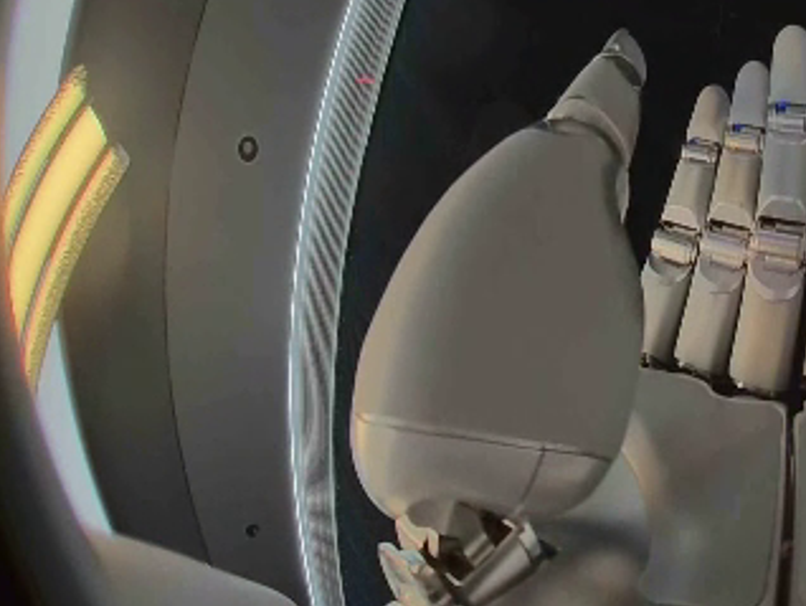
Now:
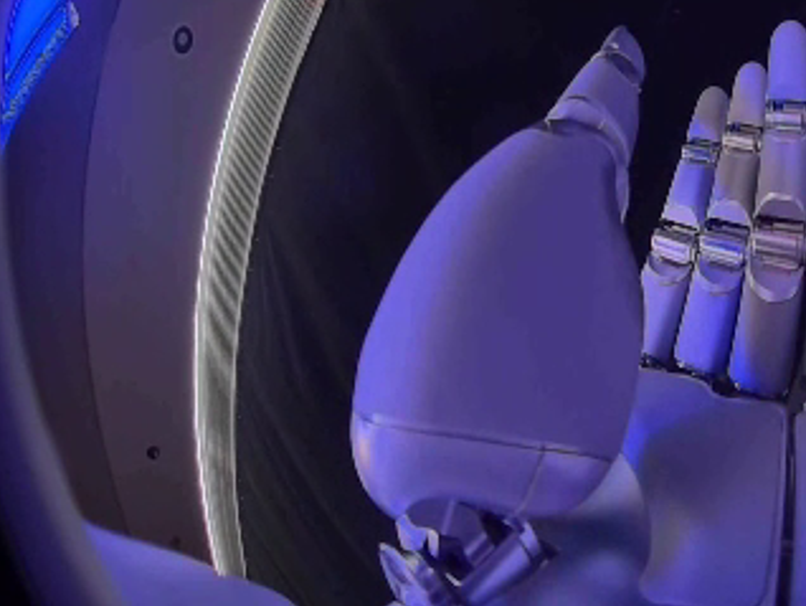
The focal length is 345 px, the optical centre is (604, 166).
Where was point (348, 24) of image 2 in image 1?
[405, 102]
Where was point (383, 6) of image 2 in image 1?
[437, 78]
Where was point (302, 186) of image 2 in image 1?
[381, 266]
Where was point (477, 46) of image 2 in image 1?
[536, 98]
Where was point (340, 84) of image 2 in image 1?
[406, 162]
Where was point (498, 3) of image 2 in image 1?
[550, 51]
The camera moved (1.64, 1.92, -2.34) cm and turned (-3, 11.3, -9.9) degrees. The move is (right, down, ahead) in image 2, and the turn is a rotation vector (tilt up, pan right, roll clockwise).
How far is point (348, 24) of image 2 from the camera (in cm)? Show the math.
Match in image 1: (405, 102)
Lens distortion: too large to triangulate
Estimated depth ~ 90.4 cm
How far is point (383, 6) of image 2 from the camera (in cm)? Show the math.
Match in image 1: (437, 78)
Lens distortion: too large to triangulate
Estimated depth ~ 86.9 cm
